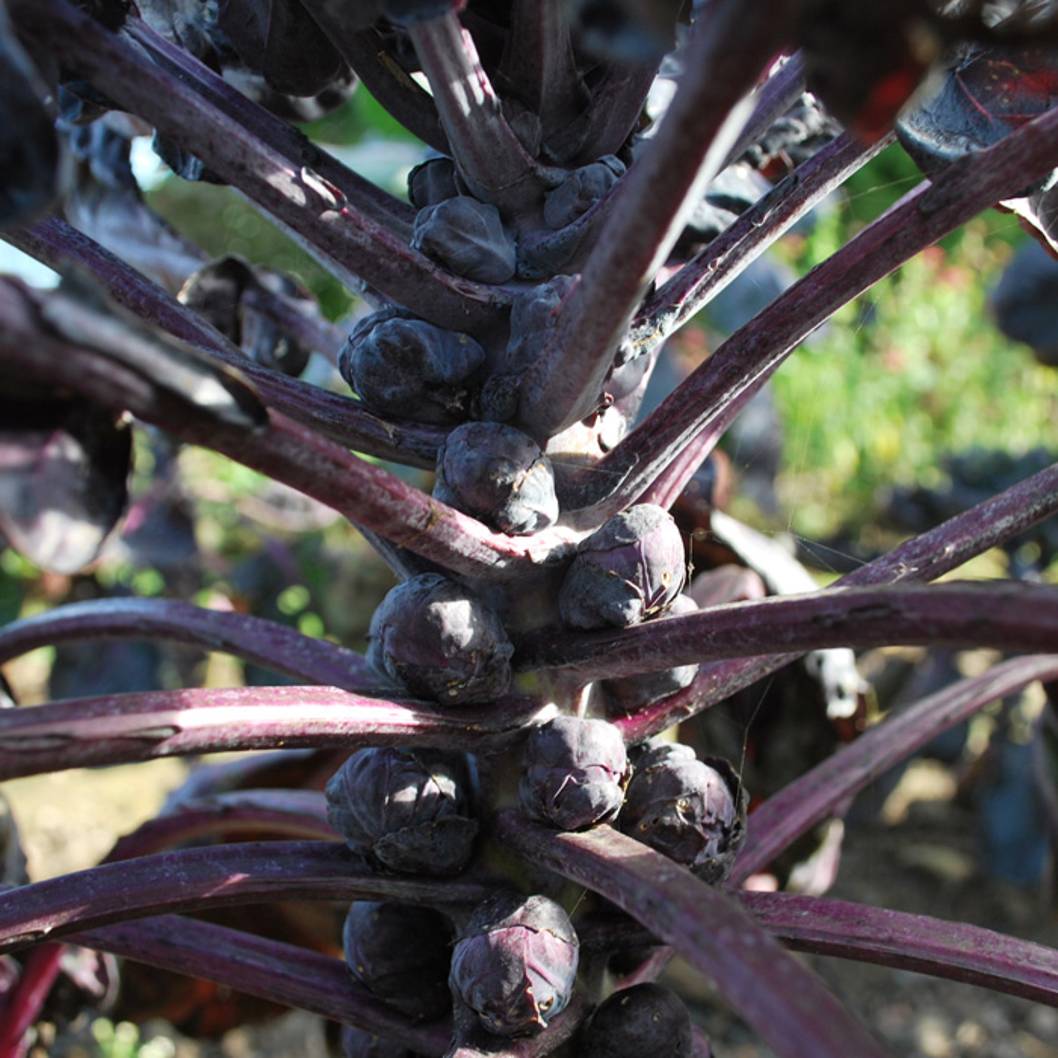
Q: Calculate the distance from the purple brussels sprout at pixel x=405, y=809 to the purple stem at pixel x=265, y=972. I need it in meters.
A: Approx. 0.058 m
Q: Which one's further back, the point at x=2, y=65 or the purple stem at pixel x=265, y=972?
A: The purple stem at pixel x=265, y=972
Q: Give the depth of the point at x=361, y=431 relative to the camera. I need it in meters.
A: Approx. 0.319 m
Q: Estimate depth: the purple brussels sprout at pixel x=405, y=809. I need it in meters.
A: Approx. 0.314 m
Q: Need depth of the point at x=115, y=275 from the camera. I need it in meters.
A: Approx. 0.325 m
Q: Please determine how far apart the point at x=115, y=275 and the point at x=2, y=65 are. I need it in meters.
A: Approx. 0.084 m
